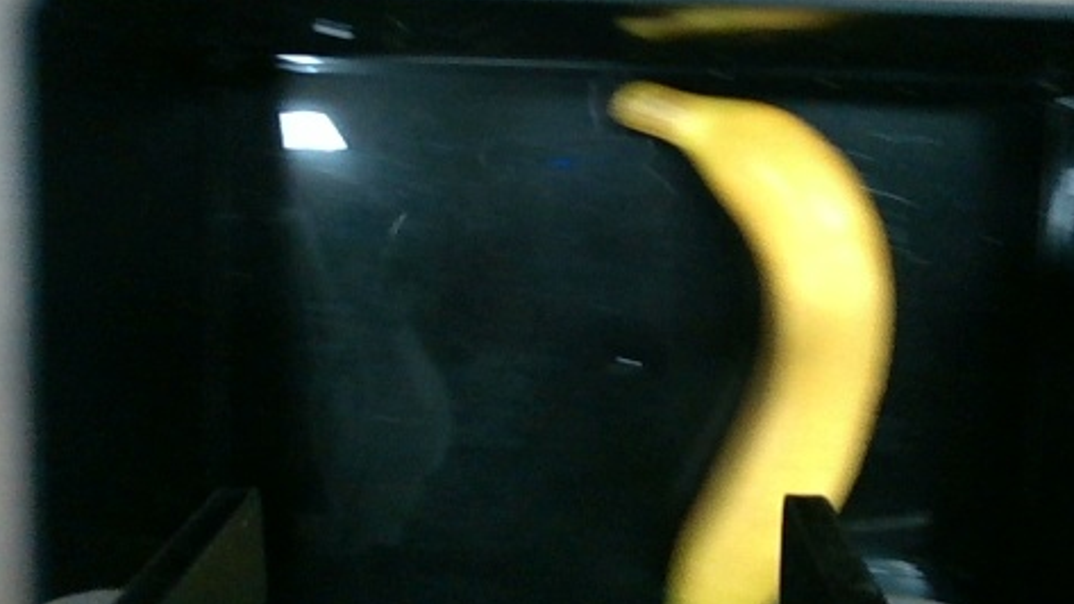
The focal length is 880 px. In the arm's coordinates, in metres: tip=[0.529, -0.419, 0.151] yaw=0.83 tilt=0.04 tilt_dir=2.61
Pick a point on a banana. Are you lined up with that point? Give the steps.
Banana: at (789, 189)
Spot straight below the gripper: (552, 361)
Offset right in the picture ≈ 0.076 m
Offset up in the picture ≈ 0.061 m
Picture right, in the arm's axes = (cos(yaw), sin(yaw)) = (cos(0.83), sin(0.83)) = (0.675, 0.738)
Picture up, in the arm's axes = (-sin(yaw), cos(yaw)) = (-0.738, 0.675)
Move = offset right * picture right + offset up * picture up = 0.076 * (0.675, 0.738) + 0.061 * (-0.738, 0.675) = (0.006, 0.097) m
New position = tip + move = (0.529, -0.419) + (0.006, 0.097) = (0.535, -0.322) m
Length of the move = sqrt(0.006^2 + 0.097^2) = 0.097 m
Lined up (within 0.02 m)? 0.097 >= 0.02, so no
